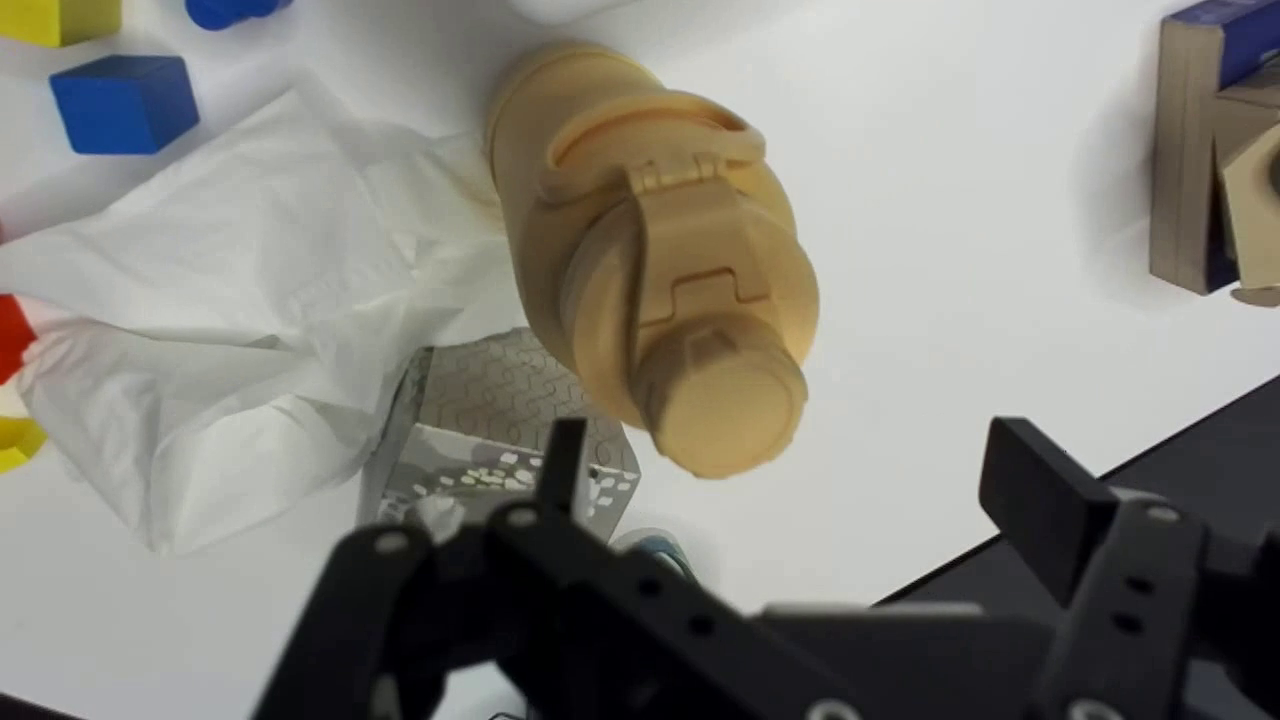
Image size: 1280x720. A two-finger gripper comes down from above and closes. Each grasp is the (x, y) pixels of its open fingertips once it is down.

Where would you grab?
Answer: [[118, 1], [145, 190]]

